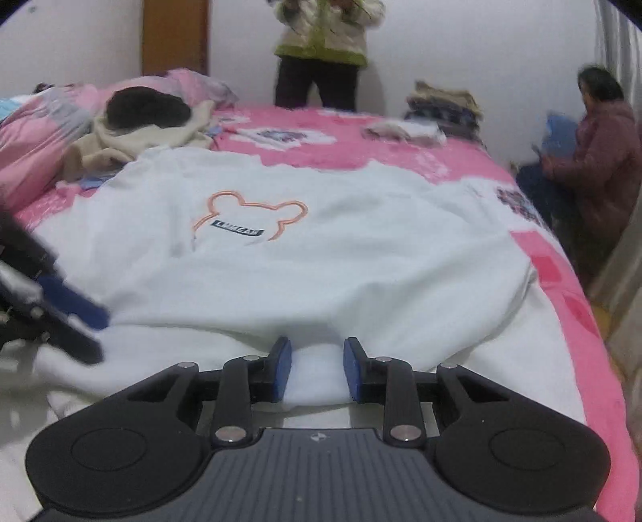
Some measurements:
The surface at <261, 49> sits 1.558 meters from the camera.
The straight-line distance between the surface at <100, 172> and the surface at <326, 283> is 0.452 meters.
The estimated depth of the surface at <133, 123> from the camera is 0.444 meters.
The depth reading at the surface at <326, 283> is 0.178 meters.
